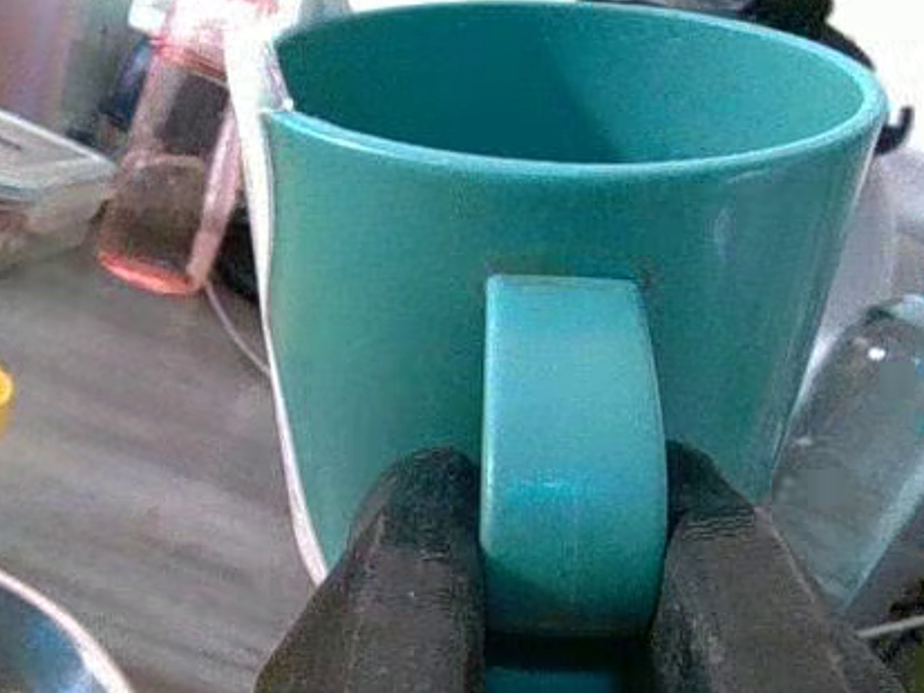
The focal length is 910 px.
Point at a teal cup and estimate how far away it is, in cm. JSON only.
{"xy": [562, 220], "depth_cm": 8.6}
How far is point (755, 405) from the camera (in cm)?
11.4
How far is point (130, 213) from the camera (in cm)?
58.2
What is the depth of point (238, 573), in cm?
35.2
